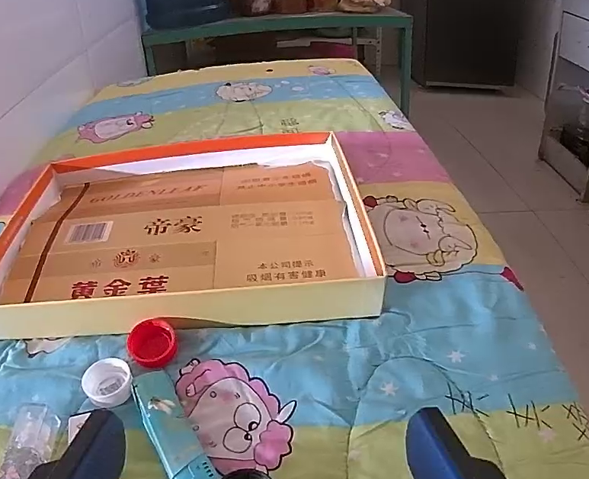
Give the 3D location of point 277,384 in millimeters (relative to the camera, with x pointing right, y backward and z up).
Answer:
(-9, -256, -82)

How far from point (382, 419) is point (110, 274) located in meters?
0.226

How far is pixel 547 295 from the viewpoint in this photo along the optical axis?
106.1 centimetres

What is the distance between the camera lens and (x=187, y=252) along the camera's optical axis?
355mm

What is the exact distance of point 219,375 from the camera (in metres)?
0.260

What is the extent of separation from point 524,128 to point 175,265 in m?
2.052

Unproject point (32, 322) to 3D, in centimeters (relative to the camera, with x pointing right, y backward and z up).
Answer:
(-17.8, -27.9, -5.3)

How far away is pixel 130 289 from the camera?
1.073 ft

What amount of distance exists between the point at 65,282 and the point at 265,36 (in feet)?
6.340

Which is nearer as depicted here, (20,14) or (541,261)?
(20,14)

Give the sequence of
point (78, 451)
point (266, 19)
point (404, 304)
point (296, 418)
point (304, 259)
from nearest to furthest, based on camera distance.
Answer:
point (78, 451)
point (296, 418)
point (404, 304)
point (304, 259)
point (266, 19)

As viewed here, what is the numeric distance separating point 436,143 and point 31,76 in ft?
5.008

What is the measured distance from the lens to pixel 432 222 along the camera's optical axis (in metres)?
0.387

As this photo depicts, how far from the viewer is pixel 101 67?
0.892 metres

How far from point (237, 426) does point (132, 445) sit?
0.194ft

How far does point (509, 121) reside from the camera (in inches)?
79.10

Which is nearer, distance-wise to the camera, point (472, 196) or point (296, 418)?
point (296, 418)

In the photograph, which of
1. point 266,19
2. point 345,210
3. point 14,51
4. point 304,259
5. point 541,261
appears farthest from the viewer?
point 266,19

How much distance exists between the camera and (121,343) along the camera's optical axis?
283mm

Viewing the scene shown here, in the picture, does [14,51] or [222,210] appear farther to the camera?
[14,51]

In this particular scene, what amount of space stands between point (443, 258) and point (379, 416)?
15.3cm

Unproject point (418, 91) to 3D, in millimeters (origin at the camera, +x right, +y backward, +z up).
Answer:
(649, -2309, 779)

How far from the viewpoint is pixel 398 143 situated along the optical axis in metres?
0.523
